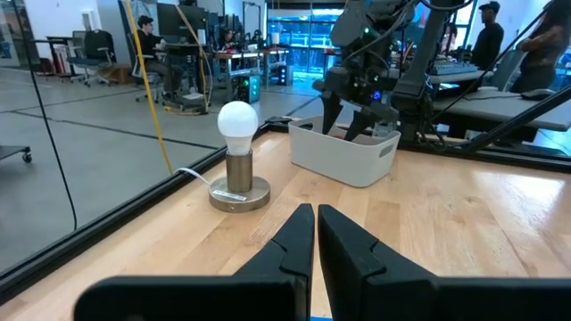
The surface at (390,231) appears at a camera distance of 40.6 cm.
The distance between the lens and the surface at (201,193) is 48.3 cm.
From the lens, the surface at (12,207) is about 180.2 cm away.
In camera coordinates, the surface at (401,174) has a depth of 59.0 cm.
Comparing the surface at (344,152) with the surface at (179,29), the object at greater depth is the surface at (179,29).
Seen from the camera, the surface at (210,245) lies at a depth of 36.3 cm.
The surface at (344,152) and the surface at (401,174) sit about 16.3 cm from each other.
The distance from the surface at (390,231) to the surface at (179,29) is 403.2 cm.
